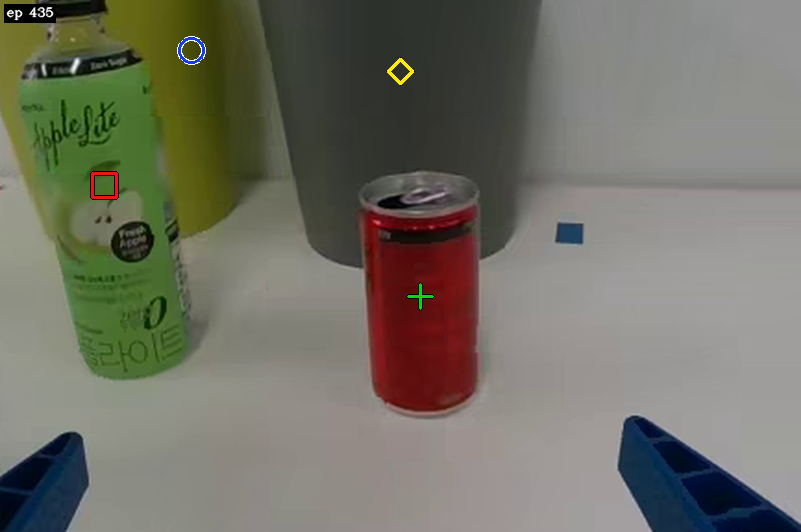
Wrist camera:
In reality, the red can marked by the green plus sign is 5.0 centimeters wide.
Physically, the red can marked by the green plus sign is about 11.3 centimeters in length.
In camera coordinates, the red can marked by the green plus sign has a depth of 31.6 centimeters.
